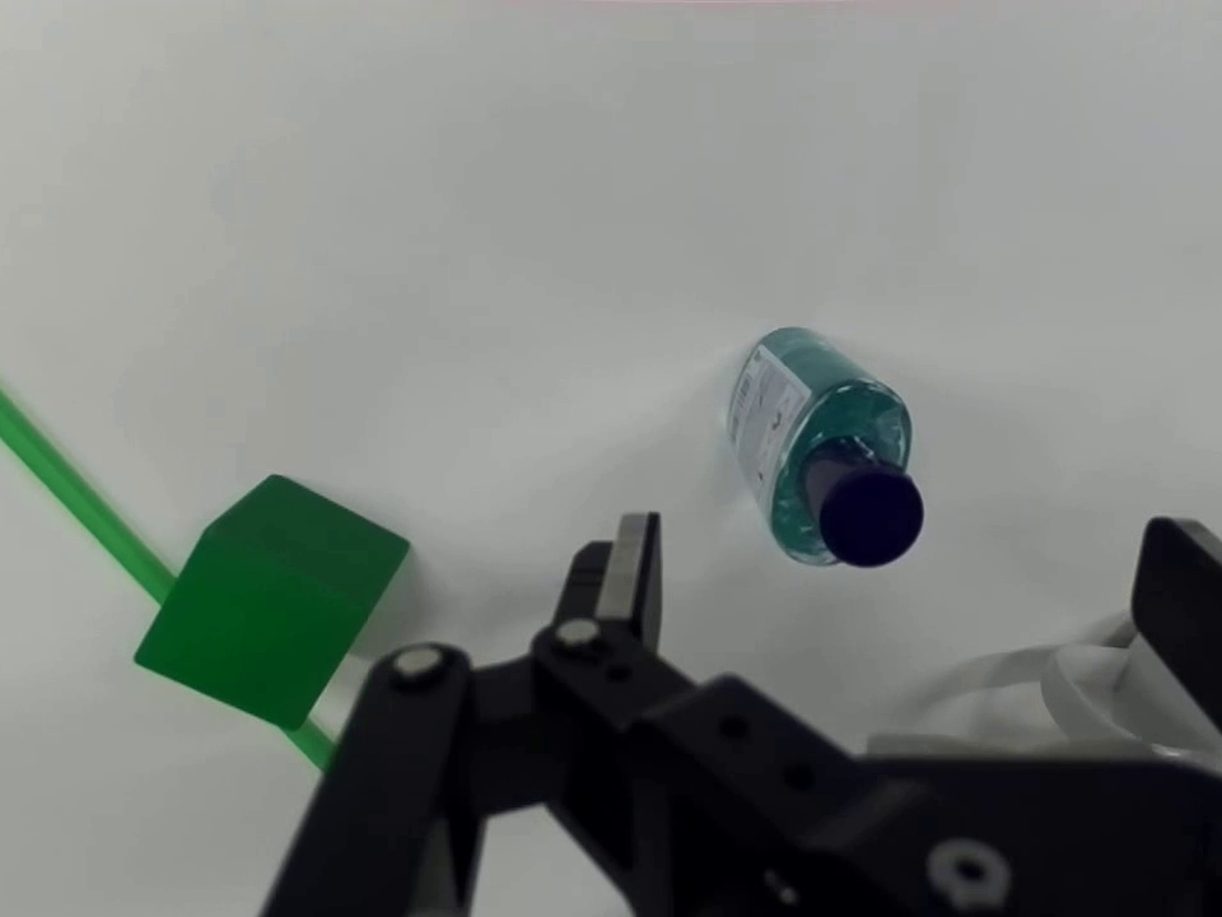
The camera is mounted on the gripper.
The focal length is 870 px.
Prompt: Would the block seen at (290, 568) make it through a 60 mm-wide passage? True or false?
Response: True

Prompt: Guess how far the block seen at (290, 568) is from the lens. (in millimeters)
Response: 249 mm

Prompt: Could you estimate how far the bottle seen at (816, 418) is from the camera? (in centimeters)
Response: 20.8 cm

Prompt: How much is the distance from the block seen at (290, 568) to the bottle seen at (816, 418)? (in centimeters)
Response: 15.7 cm

